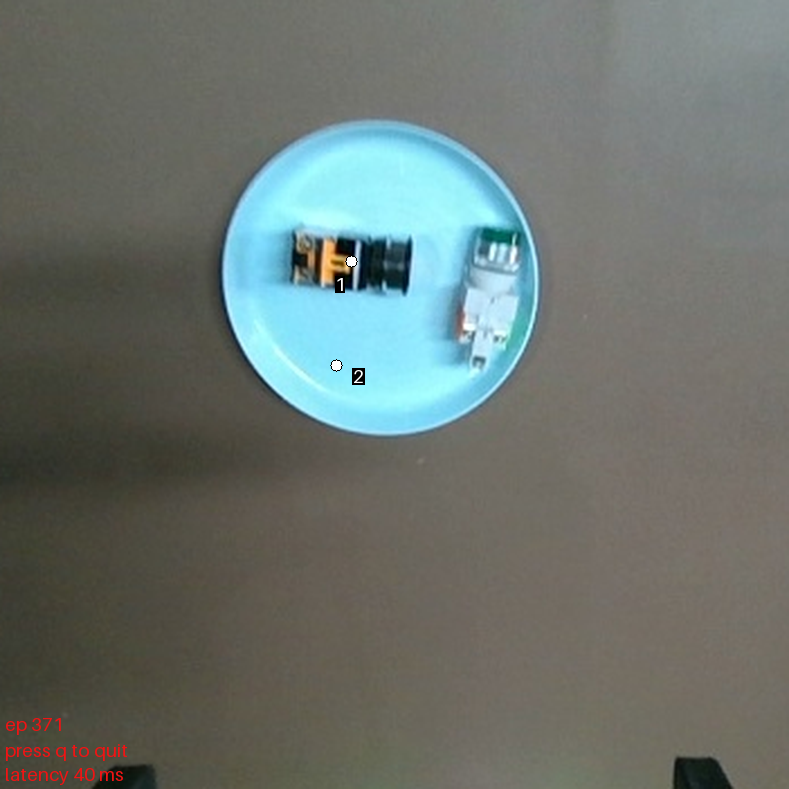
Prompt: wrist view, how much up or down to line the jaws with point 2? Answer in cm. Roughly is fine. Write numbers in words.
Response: Eight centimetres up.

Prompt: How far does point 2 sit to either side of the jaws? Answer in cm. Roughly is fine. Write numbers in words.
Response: Eight centimetres left.

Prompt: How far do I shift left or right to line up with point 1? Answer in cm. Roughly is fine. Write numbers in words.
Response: Six centimetres left.

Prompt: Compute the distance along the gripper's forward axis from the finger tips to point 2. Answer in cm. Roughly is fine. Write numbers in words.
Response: Thirty-nine centimetres.

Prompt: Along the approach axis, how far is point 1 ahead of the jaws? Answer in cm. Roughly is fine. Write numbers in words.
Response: Thirty-four centimetres.

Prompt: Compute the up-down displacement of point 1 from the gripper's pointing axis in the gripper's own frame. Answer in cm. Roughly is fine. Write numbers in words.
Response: Fourteen centimetres up.

